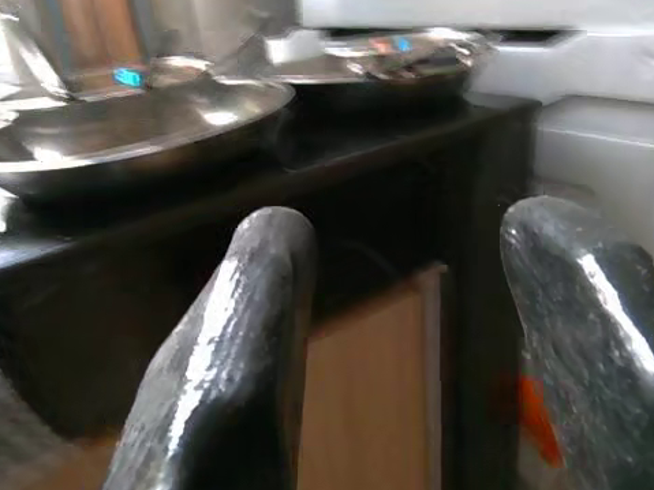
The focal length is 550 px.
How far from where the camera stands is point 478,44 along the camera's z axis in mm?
396

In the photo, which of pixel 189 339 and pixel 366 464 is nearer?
pixel 189 339

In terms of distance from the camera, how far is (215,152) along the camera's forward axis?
0.27 metres

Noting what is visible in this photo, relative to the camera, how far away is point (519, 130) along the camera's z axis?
1.256 ft

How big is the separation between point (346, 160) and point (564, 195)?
231 millimetres

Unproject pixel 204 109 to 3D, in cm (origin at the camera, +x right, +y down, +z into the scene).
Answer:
(-7.4, -8.2, 32.5)

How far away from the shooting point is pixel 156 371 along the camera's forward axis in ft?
0.20

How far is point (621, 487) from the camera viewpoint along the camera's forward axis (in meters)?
0.06

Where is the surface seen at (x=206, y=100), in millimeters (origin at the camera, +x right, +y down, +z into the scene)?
(-72, -87, 325)

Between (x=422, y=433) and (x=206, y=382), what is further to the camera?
(x=422, y=433)

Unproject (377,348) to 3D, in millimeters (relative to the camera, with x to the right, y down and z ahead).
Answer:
(36, 74, 397)

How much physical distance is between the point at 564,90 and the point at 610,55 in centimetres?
4.4

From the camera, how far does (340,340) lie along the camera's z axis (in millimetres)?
372

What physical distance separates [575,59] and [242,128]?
0.28 metres

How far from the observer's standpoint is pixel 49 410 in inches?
9.77

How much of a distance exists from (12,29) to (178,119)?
0.33 metres

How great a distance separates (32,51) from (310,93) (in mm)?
343

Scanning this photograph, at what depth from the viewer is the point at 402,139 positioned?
0.33 metres

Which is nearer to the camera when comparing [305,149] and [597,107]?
[305,149]

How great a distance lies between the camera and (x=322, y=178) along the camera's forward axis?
0.30 m

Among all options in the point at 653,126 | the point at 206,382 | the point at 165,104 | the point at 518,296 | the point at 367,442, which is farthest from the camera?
the point at 367,442

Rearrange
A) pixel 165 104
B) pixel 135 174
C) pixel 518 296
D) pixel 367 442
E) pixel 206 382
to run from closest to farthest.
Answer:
pixel 206 382 → pixel 518 296 → pixel 135 174 → pixel 165 104 → pixel 367 442
